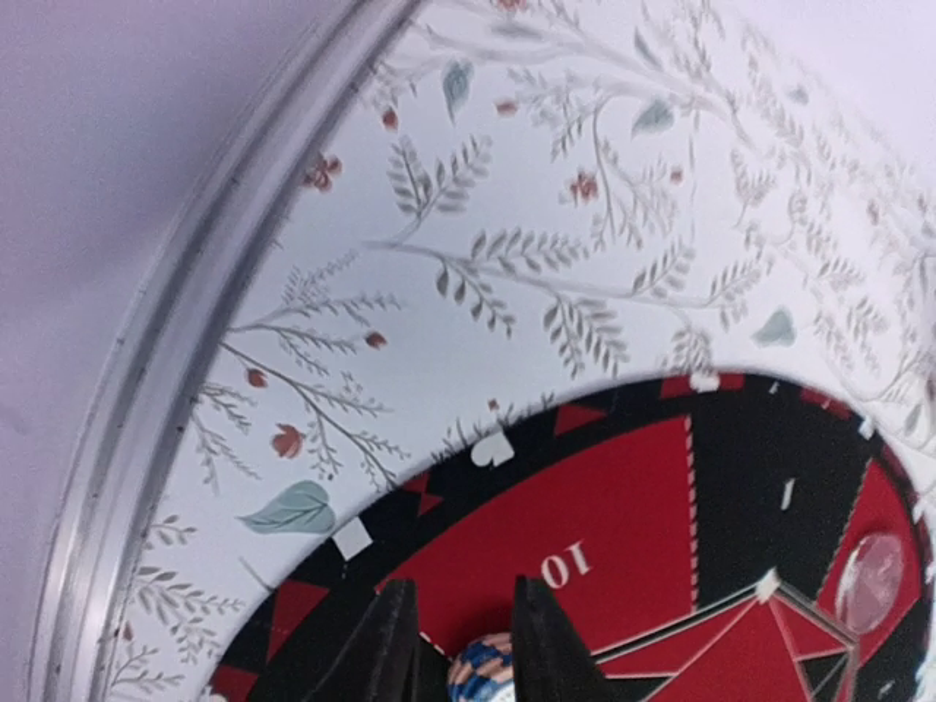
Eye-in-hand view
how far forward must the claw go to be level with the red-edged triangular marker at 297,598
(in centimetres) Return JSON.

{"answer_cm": 3.7}

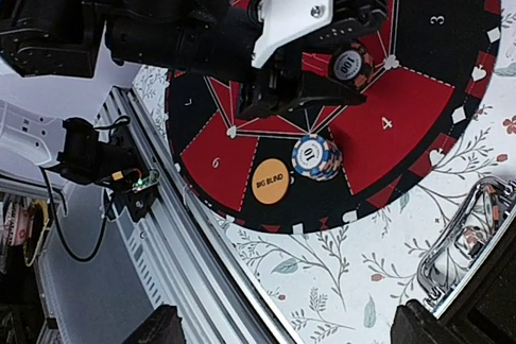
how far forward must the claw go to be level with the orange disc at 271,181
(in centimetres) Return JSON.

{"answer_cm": 26.5}

